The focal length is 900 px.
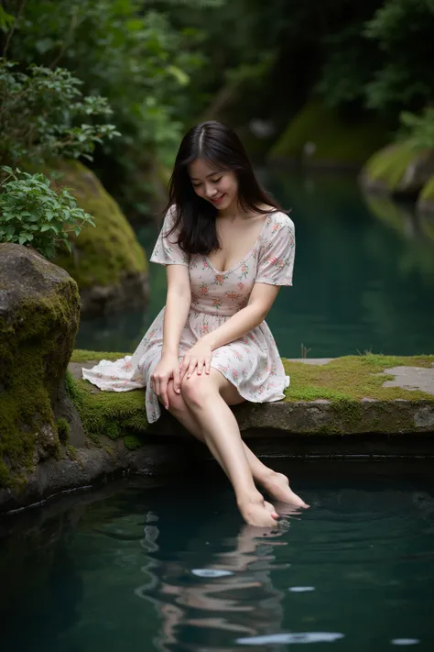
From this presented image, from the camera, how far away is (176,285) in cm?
461

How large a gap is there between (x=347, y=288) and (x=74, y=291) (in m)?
6.46

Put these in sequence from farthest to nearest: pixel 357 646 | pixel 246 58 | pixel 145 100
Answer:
1. pixel 246 58
2. pixel 145 100
3. pixel 357 646

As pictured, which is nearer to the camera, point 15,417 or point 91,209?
point 15,417

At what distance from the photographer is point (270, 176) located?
26281mm

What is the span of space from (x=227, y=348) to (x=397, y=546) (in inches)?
49.8

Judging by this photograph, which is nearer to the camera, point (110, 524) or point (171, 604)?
point (171, 604)

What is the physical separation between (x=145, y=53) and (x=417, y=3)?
9832mm

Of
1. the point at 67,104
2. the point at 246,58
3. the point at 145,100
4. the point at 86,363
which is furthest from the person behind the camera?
the point at 246,58

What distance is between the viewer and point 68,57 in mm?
11500

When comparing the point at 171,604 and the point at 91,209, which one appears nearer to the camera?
the point at 171,604

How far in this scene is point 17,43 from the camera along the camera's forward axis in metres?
10.5

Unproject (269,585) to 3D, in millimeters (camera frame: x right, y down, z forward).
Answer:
(191, 941, 3279)

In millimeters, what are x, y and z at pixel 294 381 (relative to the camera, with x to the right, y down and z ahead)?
(417, 296, 4871)

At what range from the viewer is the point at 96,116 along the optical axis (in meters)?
12.2

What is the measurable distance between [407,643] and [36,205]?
2732 mm

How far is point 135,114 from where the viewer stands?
43.5 ft

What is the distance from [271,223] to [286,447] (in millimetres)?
1181

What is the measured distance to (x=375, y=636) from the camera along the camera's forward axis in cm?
294

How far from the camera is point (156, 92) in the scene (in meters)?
19.6

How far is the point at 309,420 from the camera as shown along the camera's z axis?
4570 mm

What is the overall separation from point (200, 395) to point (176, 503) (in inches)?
21.3

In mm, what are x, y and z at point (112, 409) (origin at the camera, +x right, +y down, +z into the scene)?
(-525, 417, 4520)
